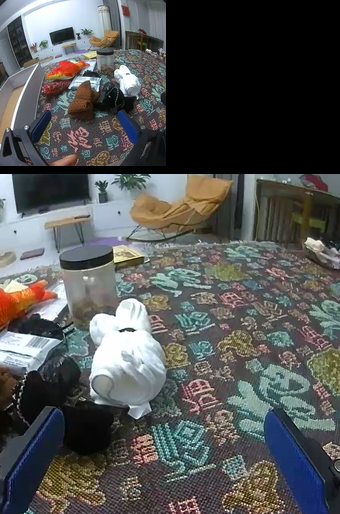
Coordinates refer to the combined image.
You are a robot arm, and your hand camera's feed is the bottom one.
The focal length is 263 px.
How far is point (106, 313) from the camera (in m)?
0.42
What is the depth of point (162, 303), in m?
0.48
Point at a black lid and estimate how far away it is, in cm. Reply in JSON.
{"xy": [86, 258], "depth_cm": 36.1}
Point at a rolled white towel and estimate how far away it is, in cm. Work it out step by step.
Position in the image: (129, 353)
Opposite edges: (92, 359), (165, 358)
Span in pixels = sqrt((165 - 92)^2 + (359 - 358)^2) = 73 px
Physical span: about 8.0 cm
Depth = focal length * physical span / span in pixels = 263 * 8.0 / 73 = 28.8 cm
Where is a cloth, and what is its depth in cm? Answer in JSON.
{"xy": [272, 362], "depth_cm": 34.1}
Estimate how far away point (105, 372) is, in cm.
25.0
